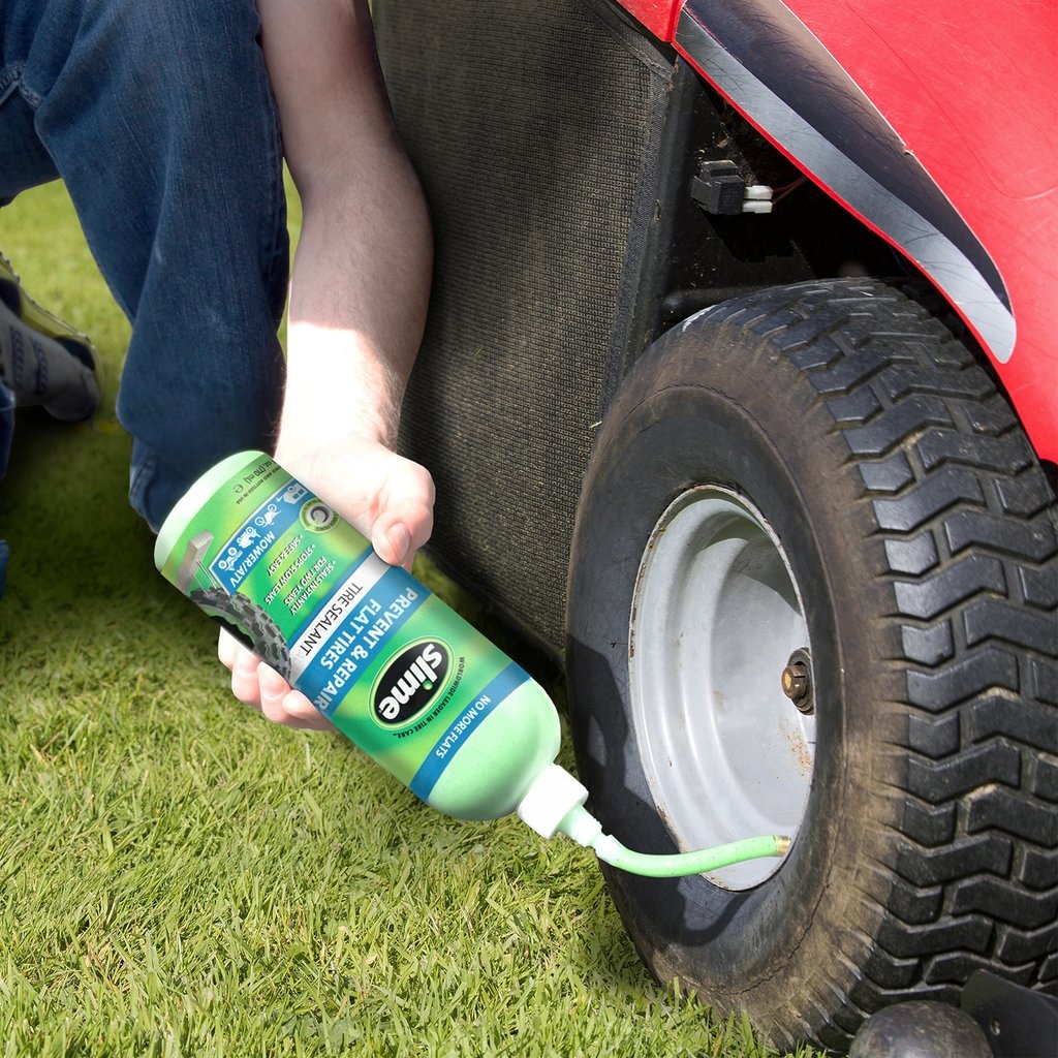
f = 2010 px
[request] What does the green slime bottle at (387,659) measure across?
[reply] Around 85 millimetres
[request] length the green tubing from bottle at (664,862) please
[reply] Around 124 millimetres
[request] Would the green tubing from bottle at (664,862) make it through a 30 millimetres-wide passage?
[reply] Yep
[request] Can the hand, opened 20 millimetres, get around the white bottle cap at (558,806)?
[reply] Nope
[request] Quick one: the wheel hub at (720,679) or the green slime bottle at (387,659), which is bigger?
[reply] The green slime bottle
